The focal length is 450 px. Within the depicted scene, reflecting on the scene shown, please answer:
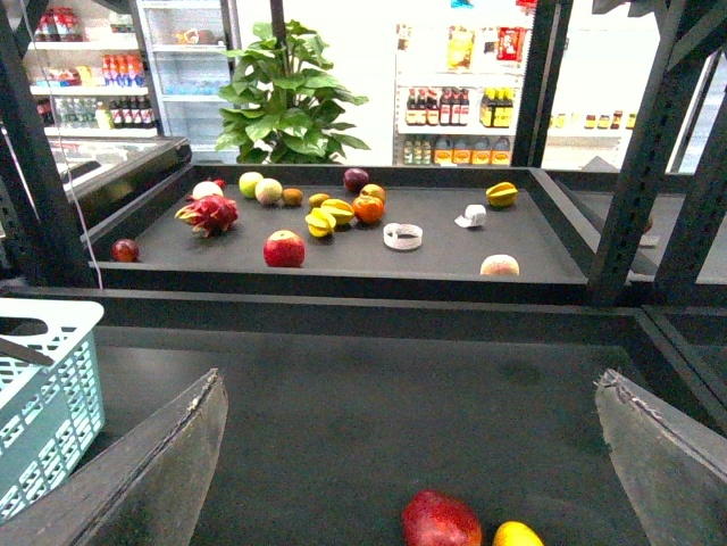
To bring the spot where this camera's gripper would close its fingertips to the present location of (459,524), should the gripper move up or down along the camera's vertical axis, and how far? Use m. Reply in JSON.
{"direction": "down", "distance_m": 0.237}

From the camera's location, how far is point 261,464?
1.962 ft

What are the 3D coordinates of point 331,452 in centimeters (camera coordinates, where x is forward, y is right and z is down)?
(61.4, -4.5, 23.6)

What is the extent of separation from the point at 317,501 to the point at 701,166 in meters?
0.762

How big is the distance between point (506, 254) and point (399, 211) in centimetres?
36.5

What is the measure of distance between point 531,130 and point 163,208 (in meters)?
1.404

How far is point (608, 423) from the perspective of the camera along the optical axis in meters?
0.095

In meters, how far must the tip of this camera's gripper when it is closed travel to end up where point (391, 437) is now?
0.571

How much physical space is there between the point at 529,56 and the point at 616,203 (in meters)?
1.213

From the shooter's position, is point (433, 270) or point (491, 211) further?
point (491, 211)

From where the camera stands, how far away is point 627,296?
846mm

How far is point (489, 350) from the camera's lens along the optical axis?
0.793 metres

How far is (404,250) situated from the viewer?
1102 mm

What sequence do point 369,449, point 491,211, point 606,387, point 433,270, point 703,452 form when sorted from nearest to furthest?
point 703,452 < point 606,387 < point 369,449 < point 433,270 < point 491,211

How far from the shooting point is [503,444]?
62.0 cm

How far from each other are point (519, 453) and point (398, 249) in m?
0.601

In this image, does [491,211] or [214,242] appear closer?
[214,242]

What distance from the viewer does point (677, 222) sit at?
30.35 inches

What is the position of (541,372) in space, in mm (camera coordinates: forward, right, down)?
(742, 291, 155)

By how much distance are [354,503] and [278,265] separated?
1.930ft

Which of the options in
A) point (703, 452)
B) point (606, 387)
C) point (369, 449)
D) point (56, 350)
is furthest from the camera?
point (369, 449)

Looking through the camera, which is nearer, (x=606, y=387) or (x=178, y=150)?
(x=606, y=387)

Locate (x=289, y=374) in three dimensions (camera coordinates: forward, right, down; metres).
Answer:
(0.746, -0.124, 0.159)

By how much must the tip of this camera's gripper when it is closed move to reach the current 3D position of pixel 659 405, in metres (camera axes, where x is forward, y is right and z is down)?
(-0.017, 0.047, 0.001)

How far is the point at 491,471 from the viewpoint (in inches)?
22.86

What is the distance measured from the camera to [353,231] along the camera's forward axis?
47.28 inches

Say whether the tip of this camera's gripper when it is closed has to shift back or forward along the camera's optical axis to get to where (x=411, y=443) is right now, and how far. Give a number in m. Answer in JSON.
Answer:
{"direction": "forward", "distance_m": 0.525}
